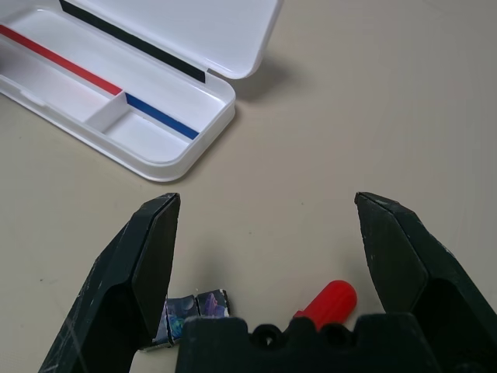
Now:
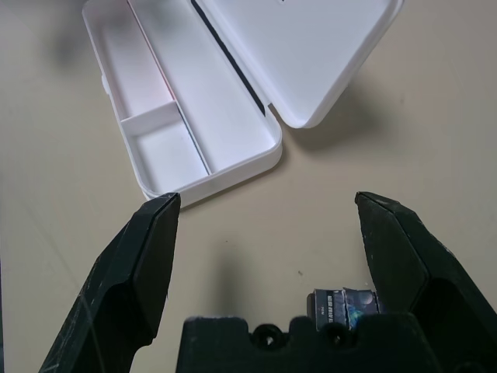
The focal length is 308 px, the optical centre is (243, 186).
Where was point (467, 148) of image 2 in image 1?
[275, 146]
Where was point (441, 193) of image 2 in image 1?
[256, 188]
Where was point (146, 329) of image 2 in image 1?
on the gripper
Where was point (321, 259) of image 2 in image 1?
hidden
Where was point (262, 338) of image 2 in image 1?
on the gripper
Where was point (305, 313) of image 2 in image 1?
hidden
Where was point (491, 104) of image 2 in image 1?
[291, 108]
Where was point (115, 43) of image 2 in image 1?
out of view
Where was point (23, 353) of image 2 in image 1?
out of view
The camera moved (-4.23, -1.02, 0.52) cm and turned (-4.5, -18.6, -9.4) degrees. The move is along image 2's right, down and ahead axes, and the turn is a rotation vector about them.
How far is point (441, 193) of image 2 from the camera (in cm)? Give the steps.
In image 1: (256, 188)
Lens distortion: small
With the camera's turn undone = (256, 188) rotated by (4.5, 18.6, 9.4) degrees = (363, 174)
Parallax in x = 363 - 441 = -78 px
Pixels from centre = 363 - 243 = 120 px
Depth = (focal length × move right - pixels from centre × move ahead) / parallax = (308 × (-4.23) - 120 × 0.52) / (-78) = (-1302.84 - 62.4) / (-78) = -1365.24 / (-78) = 17.5 cm
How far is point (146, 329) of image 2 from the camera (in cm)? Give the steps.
In image 1: it moves with the camera, so can't triangulate
Estimated depth ≈ 8.4 cm
